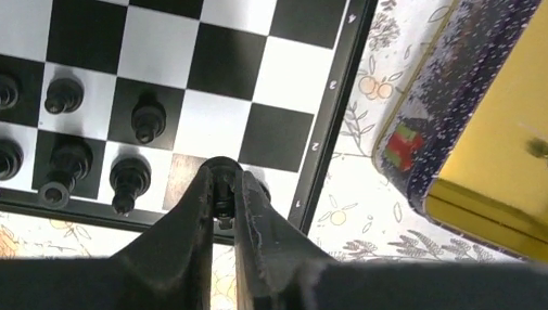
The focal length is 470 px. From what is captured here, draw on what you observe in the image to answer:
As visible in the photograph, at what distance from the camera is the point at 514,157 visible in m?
0.273

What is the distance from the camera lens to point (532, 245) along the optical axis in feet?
0.924

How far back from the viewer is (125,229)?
0.232m

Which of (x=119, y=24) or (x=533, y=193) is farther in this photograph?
(x=533, y=193)

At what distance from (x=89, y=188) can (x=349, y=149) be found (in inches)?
5.34

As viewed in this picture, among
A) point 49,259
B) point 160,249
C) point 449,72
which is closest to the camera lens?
point 49,259

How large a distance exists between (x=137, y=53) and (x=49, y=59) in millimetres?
38

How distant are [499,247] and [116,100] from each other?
19.1 centimetres

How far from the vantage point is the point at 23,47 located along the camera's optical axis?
19.1 centimetres

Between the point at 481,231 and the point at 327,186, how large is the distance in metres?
0.081

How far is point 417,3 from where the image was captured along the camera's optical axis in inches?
9.23

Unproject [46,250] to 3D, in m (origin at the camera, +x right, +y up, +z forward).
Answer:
(-0.124, -0.052, 0.247)

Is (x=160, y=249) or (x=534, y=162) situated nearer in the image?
(x=160, y=249)

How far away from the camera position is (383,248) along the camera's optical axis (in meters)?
0.285

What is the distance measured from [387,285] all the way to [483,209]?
0.893 feet

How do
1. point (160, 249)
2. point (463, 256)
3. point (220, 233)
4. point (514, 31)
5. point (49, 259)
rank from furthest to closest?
point (463, 256), point (514, 31), point (220, 233), point (160, 249), point (49, 259)

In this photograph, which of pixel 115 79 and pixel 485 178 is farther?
pixel 485 178

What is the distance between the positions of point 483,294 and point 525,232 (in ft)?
0.956

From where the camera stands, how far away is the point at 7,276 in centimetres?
3.2

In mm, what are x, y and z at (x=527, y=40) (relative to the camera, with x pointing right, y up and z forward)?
(128, 59, 247)

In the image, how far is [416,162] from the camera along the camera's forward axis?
22.0 centimetres

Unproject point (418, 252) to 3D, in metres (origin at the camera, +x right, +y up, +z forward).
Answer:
(0.084, -0.057, 0.290)

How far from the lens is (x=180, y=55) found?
0.674ft
